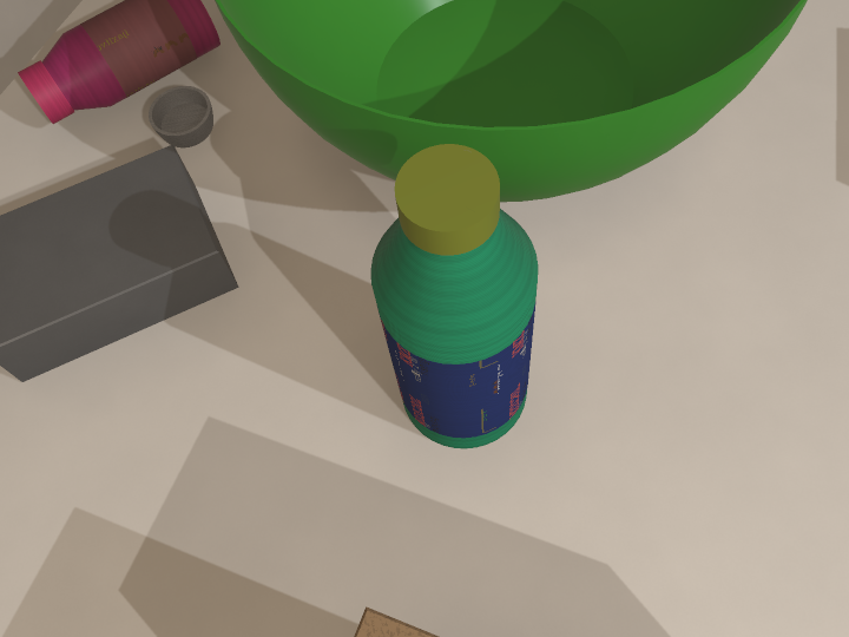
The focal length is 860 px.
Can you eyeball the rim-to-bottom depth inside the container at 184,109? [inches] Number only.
0.4
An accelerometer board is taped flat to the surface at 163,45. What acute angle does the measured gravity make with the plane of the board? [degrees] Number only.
23
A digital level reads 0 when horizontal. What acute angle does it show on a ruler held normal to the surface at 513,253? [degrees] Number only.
26
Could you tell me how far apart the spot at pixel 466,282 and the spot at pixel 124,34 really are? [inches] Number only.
11.0
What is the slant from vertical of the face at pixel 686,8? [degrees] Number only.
37
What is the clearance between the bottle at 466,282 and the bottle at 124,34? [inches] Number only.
8.2
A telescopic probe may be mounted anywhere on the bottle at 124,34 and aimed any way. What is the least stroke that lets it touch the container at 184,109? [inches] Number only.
0.4
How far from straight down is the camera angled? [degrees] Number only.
26
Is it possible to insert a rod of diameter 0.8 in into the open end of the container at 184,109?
yes
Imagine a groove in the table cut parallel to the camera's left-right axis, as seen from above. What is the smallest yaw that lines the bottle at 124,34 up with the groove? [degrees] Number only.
35
